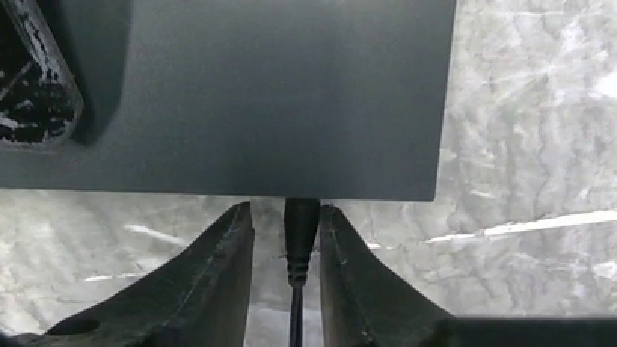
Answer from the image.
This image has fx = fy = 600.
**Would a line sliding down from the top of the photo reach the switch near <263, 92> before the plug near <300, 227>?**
yes

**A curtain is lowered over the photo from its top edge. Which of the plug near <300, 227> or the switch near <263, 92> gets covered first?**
the switch

